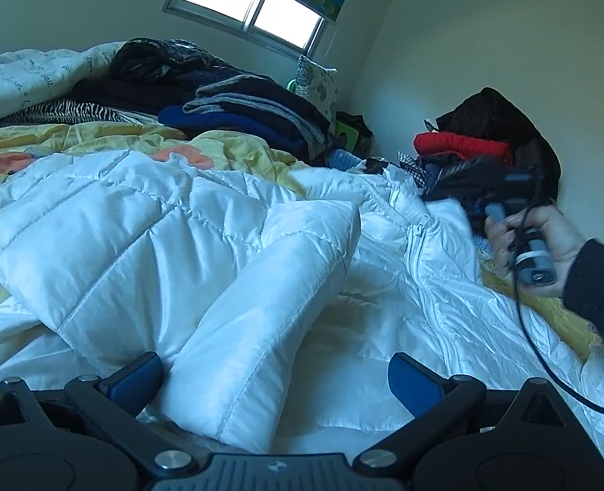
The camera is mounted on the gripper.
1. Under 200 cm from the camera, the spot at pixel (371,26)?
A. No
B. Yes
A. No
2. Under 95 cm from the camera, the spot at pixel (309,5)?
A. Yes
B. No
B. No
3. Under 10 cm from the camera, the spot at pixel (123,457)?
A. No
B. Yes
B. Yes
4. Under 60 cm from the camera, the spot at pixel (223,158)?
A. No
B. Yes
B. Yes
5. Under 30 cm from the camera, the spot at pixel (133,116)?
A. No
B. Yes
A. No
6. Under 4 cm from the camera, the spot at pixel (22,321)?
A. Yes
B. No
B. No
